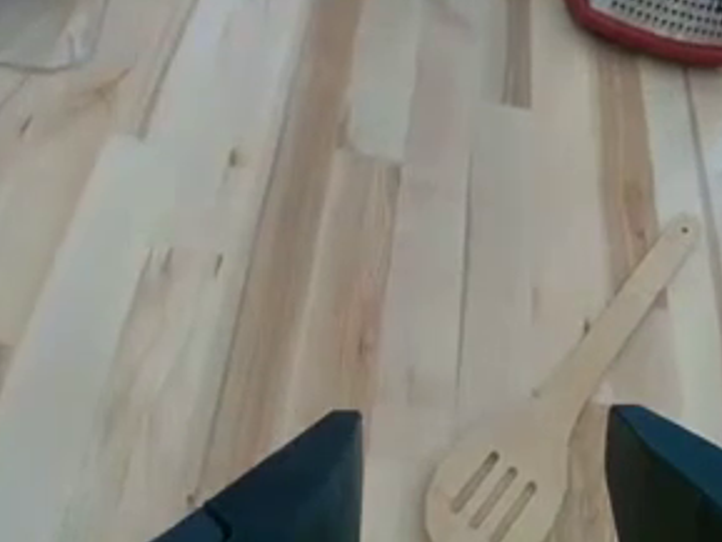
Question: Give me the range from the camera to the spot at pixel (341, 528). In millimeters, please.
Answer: 84 mm.

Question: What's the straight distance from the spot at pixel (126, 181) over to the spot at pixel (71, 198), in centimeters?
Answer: 3.1 cm.

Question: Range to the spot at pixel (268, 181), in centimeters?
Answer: 49.1 cm.

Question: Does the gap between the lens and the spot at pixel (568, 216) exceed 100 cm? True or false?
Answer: False.

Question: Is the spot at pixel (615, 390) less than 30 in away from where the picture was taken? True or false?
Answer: True.

